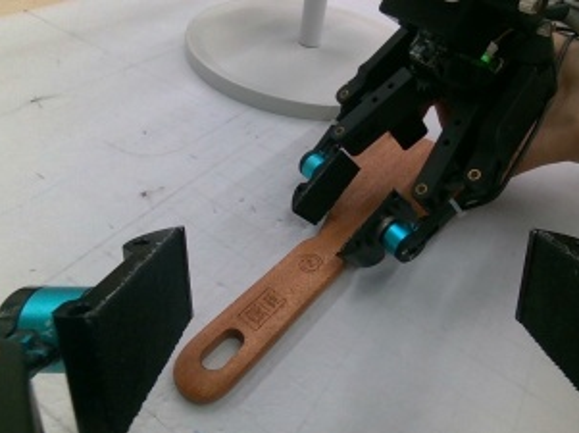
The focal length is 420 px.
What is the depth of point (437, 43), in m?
0.19
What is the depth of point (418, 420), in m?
0.17
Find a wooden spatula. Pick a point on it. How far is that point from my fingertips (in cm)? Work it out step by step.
Where the fingertips would meet: pixel (349, 258), depth ≈ 11.4 cm
Wooden spatula: pixel (260, 314), depth ≈ 17.9 cm
Ahead = object depth − fingertip depth = 17.9 − 11.4 = 6.5 cm
Right of the fingertips ≈ -3.2 cm
Down from the fingertips ≈ 2.9 cm
Distance = √(ahead² + right² + down²) = √(6.5² + (-3.2)² + 2.9²) = 7.8 cm
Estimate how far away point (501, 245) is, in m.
0.24
